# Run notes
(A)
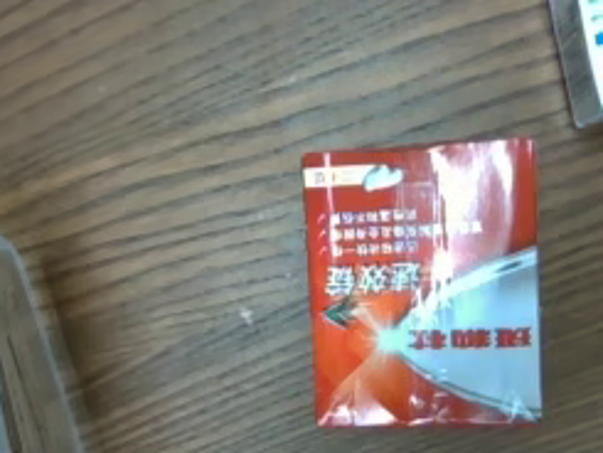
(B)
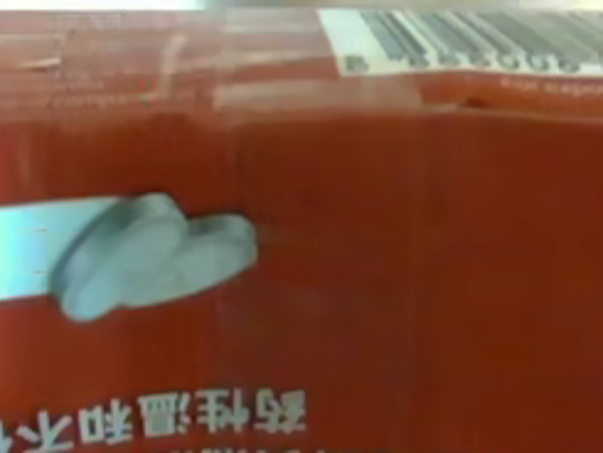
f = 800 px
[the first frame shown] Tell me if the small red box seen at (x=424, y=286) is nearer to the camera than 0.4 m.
Yes.
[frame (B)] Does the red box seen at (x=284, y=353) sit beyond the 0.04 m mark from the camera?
Yes.
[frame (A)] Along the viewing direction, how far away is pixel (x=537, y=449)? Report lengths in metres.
I'd estimate 0.271 m.
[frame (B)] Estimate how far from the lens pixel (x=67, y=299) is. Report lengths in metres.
Around 0.051 m.
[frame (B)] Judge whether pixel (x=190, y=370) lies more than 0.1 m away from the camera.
No.
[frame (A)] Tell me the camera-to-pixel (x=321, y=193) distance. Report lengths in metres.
Roughly 0.248 m.
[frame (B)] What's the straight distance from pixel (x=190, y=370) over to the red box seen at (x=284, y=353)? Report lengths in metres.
About 0.007 m, straight-line.
